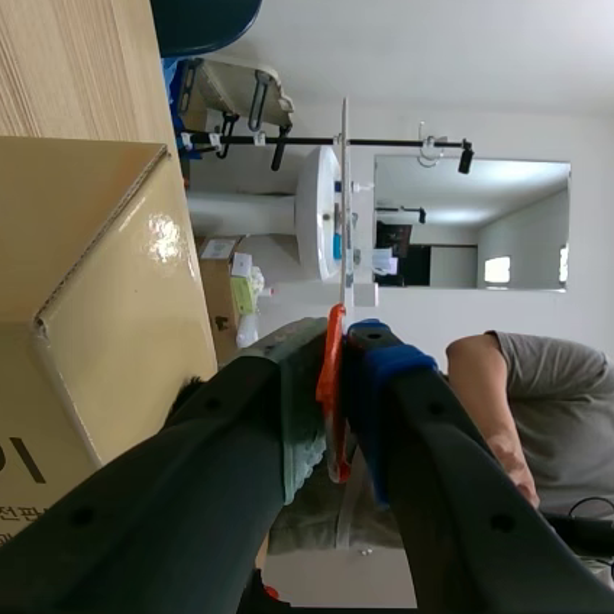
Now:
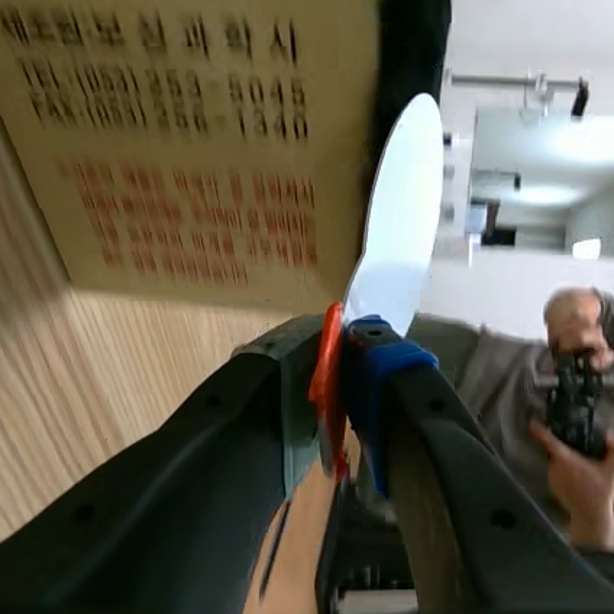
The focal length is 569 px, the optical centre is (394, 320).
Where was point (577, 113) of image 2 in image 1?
[463, 171]
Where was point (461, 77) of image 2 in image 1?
[356, 140]
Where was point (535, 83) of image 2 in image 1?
[423, 144]
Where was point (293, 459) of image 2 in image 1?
on the gripper
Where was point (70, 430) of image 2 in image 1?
out of view
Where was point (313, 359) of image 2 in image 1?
on the gripper
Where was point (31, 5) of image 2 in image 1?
out of view
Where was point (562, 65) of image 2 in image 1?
[452, 112]
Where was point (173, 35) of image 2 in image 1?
out of view
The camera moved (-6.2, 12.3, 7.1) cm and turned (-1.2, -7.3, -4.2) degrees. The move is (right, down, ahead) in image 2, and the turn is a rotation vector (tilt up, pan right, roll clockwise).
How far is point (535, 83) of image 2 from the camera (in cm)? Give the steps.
Match in image 1: (423, 144)
Lens distortion: small
Corrected for the turn = (423, 144) rotated by (1.2, 7.3, 4.2) degrees = (511, 133)
Shift in y = 133 − 83 = 50 px
Pixels from centre = 133 − 320 = -187 px
Depth = (focal length × move down − pixels from centre × move ahead) / shift = (569 × 12.3 − (-187) × 7.1) / 50 = (6998.7 − (-1327.7)) / 50 = 8326.4 / 50 = 166.5 cm
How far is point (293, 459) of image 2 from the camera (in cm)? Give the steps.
Match in image 1: it moves with the camera, so can't triangulate
Depth ≈ 10.7 cm
